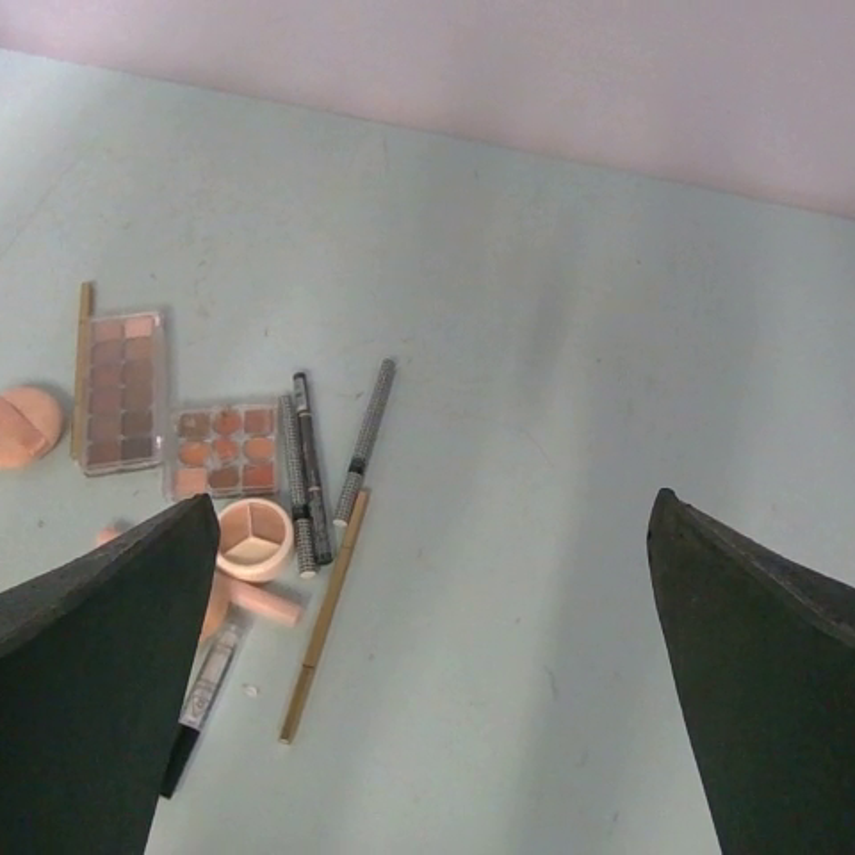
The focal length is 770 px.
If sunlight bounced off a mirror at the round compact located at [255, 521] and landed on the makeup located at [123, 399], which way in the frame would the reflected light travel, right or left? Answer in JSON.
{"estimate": "left"}
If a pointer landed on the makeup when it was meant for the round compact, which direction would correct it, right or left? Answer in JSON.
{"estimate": "right"}
